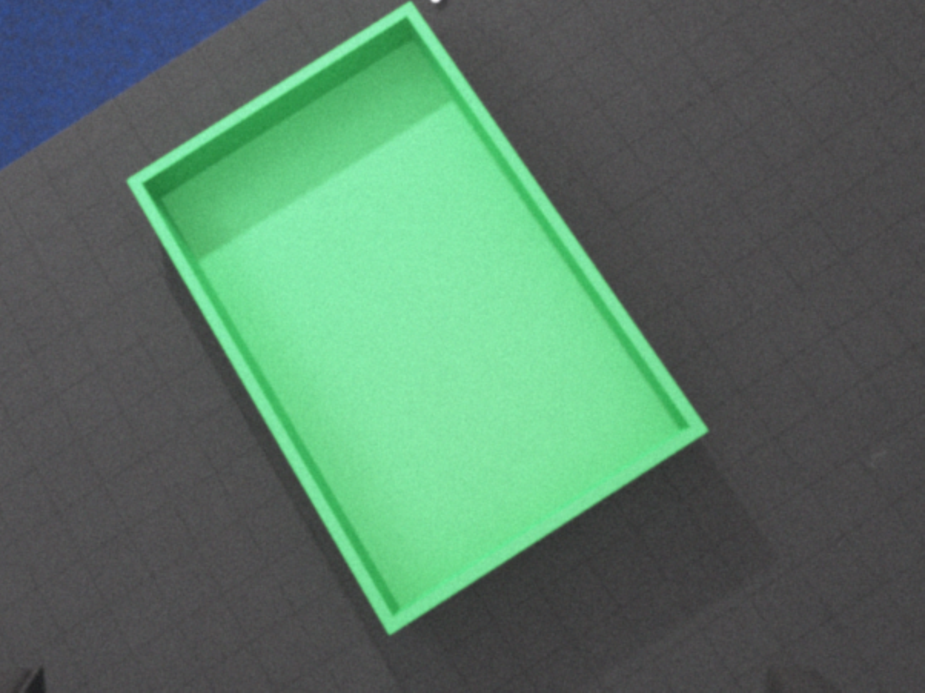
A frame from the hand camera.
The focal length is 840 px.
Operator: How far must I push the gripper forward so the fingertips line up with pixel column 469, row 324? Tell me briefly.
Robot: 268 millimetres more.
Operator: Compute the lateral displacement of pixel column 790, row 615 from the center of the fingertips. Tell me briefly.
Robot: For pixel column 790, row 615: 154 millimetres to the right.
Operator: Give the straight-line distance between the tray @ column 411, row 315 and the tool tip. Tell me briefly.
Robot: Roughly 273 millimetres.
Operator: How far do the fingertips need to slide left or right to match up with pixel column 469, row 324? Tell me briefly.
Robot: Looks like 25 millimetres to the right.
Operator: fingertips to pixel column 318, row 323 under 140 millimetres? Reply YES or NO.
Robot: NO
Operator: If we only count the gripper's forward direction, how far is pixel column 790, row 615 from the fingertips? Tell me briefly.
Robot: That'd be 210 millimetres.
